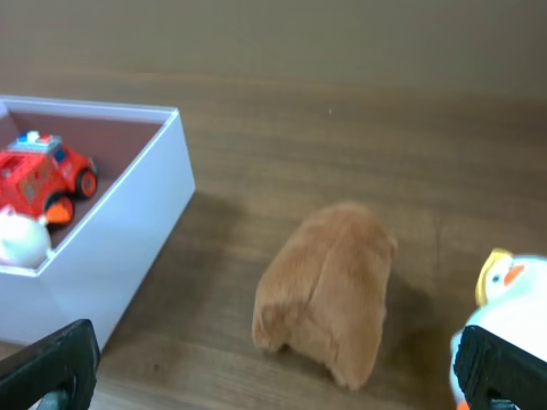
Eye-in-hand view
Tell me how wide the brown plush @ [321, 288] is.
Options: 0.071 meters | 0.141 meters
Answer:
0.071 meters
